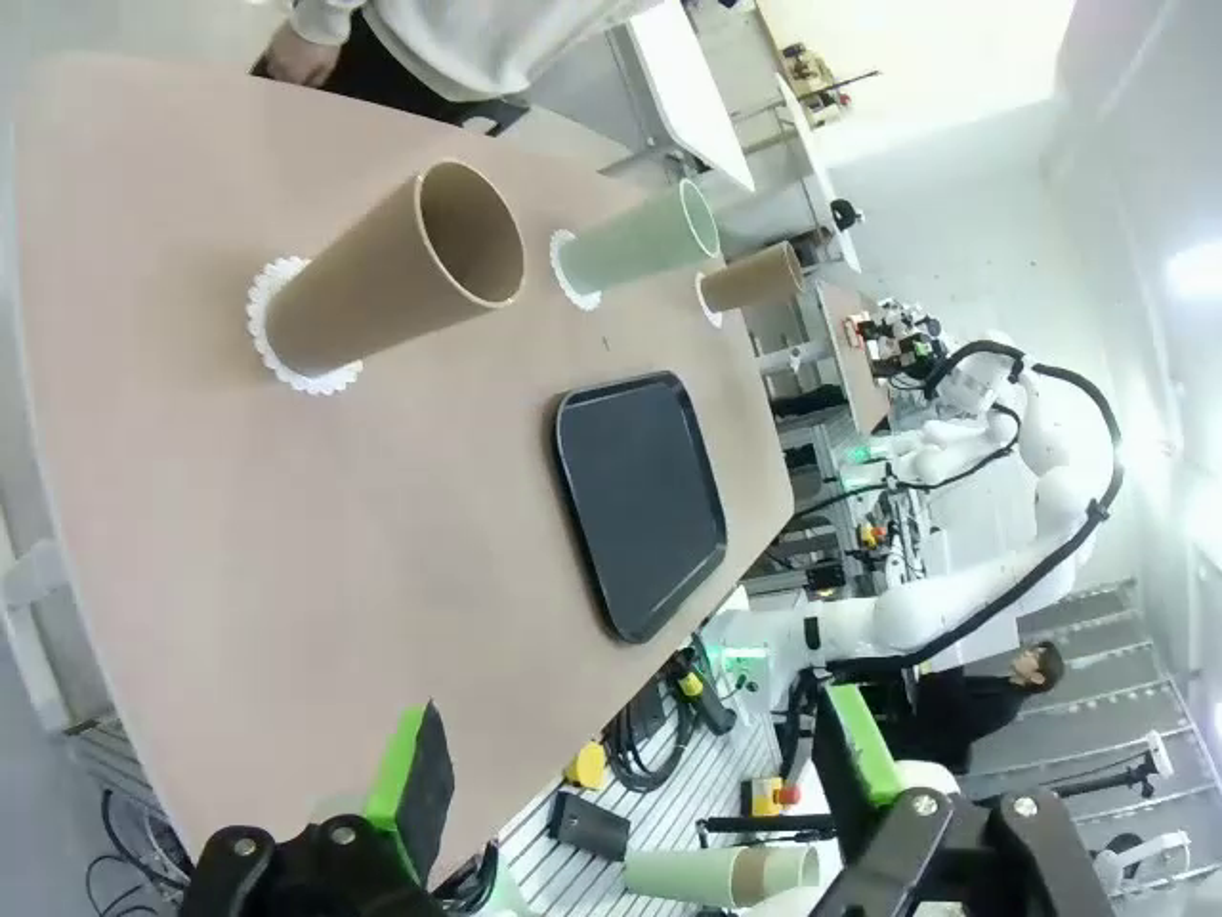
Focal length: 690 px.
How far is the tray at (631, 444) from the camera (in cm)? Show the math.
True size ≈ 26.4 cm
Opposite edges: (609, 385), (677, 610)
Size in pixels = √((677 - 609)² + (610 - 385)²) = 235 px
Distance from the camera = focal length × true size / size in pixels = 690 × 26.4 / 235 = 77.5 cm
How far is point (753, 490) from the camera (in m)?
1.113
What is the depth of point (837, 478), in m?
2.529
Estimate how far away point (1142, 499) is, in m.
4.091
